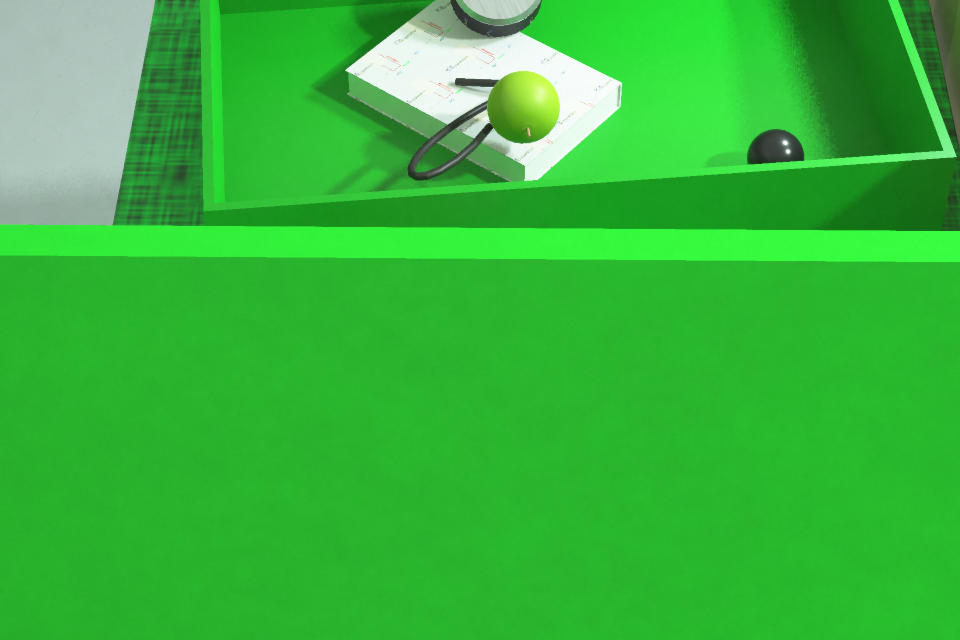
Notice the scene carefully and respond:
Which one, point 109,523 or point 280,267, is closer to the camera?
point 280,267

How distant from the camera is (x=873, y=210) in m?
1.742

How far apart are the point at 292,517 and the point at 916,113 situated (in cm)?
86.4

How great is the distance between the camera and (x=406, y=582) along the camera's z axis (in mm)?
1146

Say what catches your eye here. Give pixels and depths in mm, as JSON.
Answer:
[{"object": "book", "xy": [453, 51], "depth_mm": 1937}]

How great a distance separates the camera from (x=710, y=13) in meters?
2.019

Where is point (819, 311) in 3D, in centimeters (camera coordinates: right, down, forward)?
(15.7, -0.4, 98.8)

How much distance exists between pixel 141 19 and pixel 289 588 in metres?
2.099

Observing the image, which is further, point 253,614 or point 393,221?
point 393,221

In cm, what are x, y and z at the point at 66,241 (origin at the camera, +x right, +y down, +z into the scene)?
(-18.9, -3.6, 97.5)

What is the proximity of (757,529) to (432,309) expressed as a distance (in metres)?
0.233

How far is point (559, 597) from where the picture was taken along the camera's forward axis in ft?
3.785

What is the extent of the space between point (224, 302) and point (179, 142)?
0.937 meters

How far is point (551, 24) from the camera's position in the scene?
2.009 meters

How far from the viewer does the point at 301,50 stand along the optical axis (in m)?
1.984

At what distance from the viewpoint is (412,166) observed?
1.764m

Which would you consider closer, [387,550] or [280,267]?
[280,267]

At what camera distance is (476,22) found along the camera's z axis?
1927 mm
